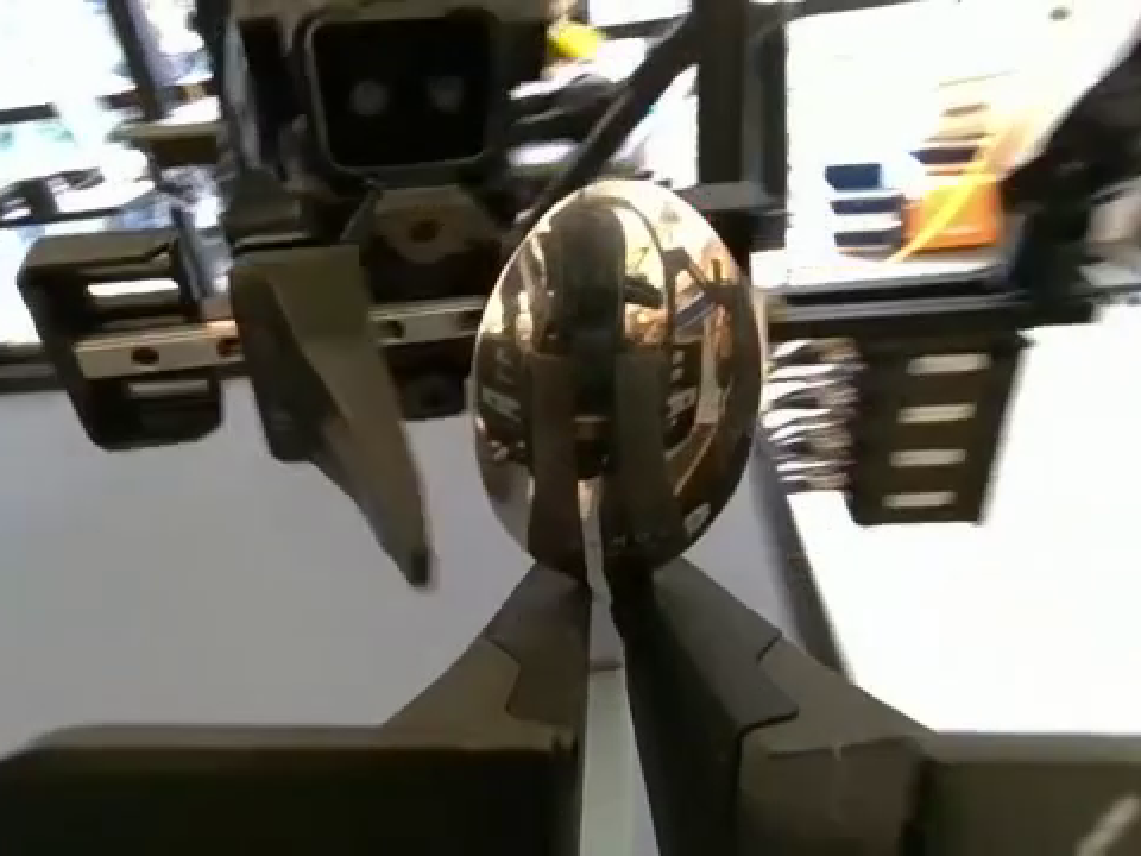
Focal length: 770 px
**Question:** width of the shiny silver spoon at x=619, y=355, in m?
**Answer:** Maybe 0.036 m.

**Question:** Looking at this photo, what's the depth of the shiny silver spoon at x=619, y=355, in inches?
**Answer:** The shiny silver spoon at x=619, y=355 sits about 3.4 in away.

